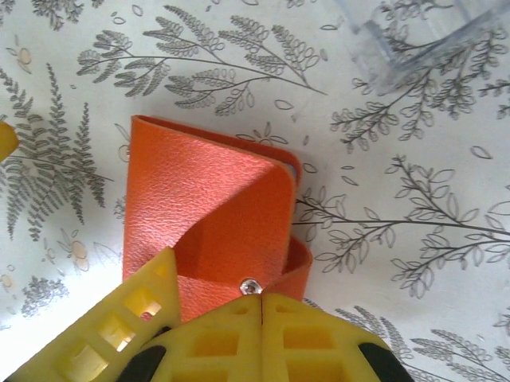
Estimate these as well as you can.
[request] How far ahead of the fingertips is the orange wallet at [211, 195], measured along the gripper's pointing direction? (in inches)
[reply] 1.1 inches
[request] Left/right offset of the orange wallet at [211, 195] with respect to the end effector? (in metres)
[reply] left: 0.017 metres
